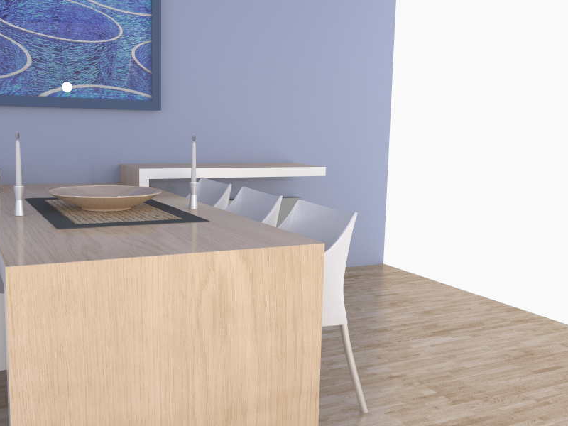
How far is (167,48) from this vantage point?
4145mm

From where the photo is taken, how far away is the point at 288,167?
4.17 meters

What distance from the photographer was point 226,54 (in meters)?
4.35

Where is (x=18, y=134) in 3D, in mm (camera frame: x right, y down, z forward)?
(-1077, -318, 2519)

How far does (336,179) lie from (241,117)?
948 mm

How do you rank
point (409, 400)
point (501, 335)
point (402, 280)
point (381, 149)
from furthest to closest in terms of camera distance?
point (381, 149)
point (402, 280)
point (501, 335)
point (409, 400)

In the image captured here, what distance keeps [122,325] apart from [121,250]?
233 millimetres

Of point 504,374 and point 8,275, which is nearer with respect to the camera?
point 8,275

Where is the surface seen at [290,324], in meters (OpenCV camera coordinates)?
(0.02, 0.37, 2.11)

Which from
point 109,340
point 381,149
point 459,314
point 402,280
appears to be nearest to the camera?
point 109,340

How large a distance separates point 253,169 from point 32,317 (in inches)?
96.8

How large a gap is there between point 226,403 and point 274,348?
233 mm

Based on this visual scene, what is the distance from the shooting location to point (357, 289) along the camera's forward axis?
4.38 m

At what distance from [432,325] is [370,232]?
5.24ft

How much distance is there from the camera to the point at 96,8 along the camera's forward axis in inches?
151

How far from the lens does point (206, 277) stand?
6.37ft

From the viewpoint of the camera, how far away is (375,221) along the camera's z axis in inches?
203

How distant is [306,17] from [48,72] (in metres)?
1.89

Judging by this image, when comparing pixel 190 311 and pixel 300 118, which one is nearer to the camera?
pixel 190 311

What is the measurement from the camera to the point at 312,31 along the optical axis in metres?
4.64

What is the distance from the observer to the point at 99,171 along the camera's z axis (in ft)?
13.3

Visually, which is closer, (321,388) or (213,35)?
(321,388)

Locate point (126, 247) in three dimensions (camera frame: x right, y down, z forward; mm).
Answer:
(-495, 108, 1967)
